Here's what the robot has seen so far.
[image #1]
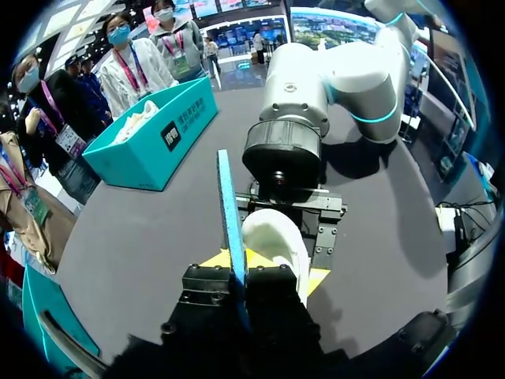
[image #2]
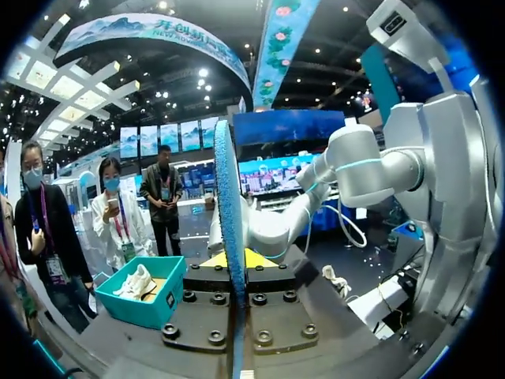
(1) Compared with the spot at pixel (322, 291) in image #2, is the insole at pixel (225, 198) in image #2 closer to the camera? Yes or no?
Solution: yes
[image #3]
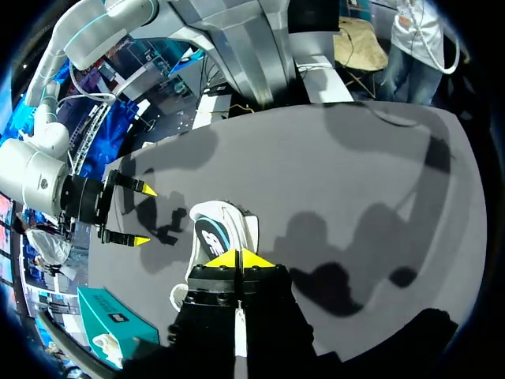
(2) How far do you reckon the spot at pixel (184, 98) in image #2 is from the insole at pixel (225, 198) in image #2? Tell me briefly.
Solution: About 252.7in.
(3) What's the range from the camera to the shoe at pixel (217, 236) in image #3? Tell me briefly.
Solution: Roughly 8.9in from the viewpoint.
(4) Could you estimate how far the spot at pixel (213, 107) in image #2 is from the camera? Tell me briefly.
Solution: 234.5in or so.
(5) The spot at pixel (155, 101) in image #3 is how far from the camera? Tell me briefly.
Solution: Maybe 97.7in.
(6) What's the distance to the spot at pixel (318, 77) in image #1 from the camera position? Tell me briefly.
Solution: About 7.0in from the camera.
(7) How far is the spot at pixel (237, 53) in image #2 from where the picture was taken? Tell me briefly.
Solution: Approximately 141.4in.
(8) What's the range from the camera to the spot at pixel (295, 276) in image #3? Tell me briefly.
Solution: About 10.0in.
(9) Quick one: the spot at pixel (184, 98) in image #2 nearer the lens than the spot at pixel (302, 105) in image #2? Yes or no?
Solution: yes
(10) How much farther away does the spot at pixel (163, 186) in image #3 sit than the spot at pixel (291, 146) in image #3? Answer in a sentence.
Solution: The gap is 3.8in.
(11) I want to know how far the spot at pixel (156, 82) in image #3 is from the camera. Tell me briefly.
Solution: Estimated at 98.4in.
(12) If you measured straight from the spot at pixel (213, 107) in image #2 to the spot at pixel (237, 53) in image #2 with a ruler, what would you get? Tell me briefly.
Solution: About 104.9in.
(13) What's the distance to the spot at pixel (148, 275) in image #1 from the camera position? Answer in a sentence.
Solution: Its depth is about 8.5in.
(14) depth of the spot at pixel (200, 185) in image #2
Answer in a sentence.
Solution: I'd estimate 236.5in.
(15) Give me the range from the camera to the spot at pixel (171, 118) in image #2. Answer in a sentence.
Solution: It's roughly 230.1in from the lens.
